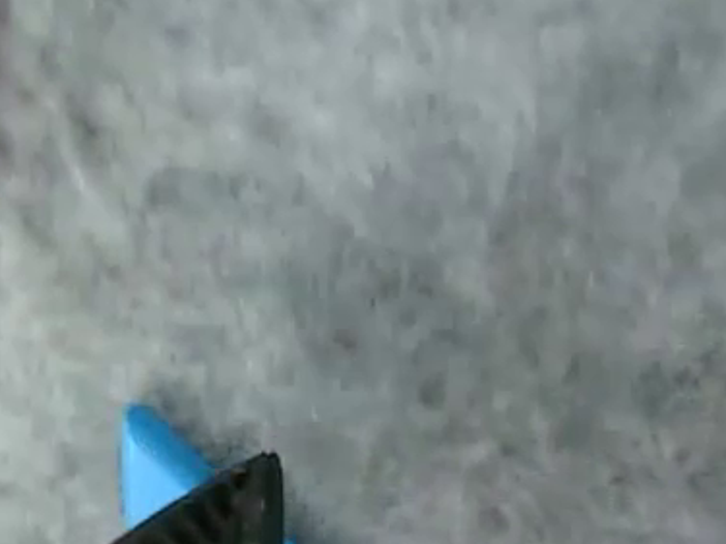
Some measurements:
[request] Where along the depth axis is the point at [639, 364], counting from the camera?
[reply] Approx. 13.4 cm
[request] Based on this photo, what's the distance between the point at [639, 364] and the point at [568, 328]?
[reply] Approx. 1.2 cm
[request] Find the distance between the point at [568, 328] and the camera.
[reply] Approx. 13.3 cm
[request] Tell me how far into the scene the point at [59, 301] sits, measured from the camera.
[reply] Approx. 12.8 cm
[request] How far does the point at [450, 366] lie from the point of view of this shot?
[reply] Approx. 13.3 cm
[request] Straight-line distance, the point at [41, 295] to the point at [59, 301]?
[reply] Approx. 0.3 cm
[request] From this vantage point, how far off is the point at [603, 494]?
[reply] Approx. 13.8 cm
[request] Taking depth into account, what's the distance between the point at [450, 366] and the point at [603, 494]?
[reply] Approx. 3.2 cm
